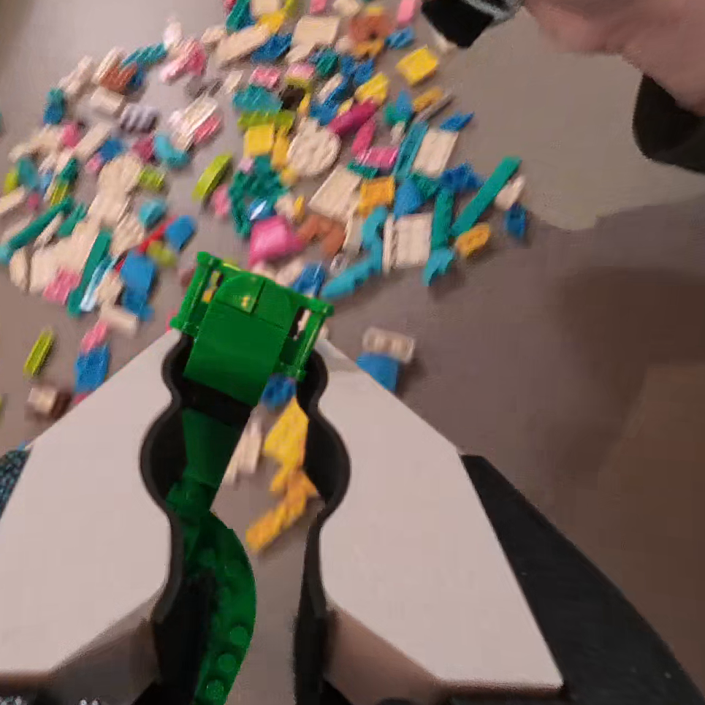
| the grey table seen at (601,416) distance to camera | 26.7 cm |
| the spot at pixel (421,91) distance from lens | 34.3 cm |
| z offset the spot at pixel (298,44) from the spot at pixel (244,286) | 25.0 cm |
| depth of the spot at pixel (36,150) | 36.2 cm |
| sensor-to-spot at pixel (550,147) distance | 32.0 cm |
